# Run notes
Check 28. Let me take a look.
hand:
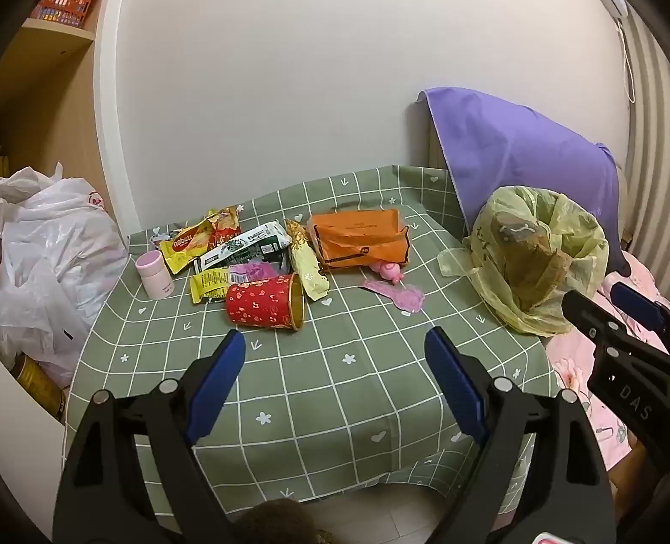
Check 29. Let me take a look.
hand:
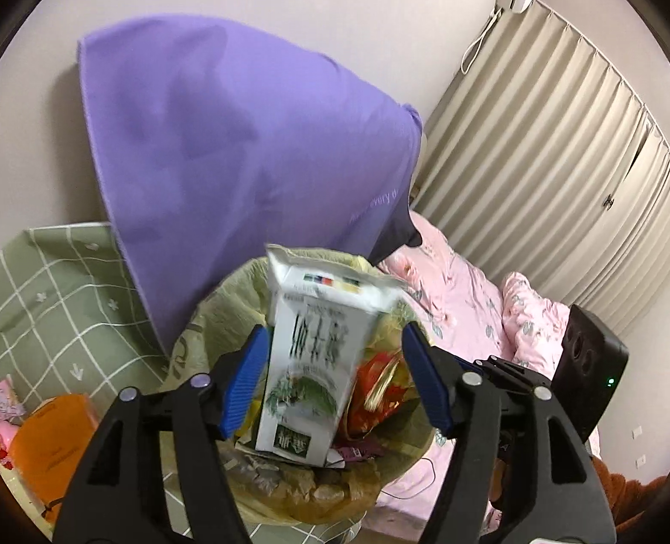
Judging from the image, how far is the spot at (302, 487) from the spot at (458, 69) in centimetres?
198.5
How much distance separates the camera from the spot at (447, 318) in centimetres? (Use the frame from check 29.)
92.8
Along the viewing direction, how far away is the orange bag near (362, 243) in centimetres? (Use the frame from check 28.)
37.1
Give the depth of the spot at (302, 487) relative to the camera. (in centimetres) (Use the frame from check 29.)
12.6
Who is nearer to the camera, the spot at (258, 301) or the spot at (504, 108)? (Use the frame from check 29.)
spot at (258, 301)
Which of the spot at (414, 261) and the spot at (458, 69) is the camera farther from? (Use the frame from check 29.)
spot at (458, 69)
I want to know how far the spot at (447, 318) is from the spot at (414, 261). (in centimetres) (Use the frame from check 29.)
25.6
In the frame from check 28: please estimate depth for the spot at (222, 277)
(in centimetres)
36.3
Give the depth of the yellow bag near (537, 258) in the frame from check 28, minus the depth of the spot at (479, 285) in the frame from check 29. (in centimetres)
-102.2
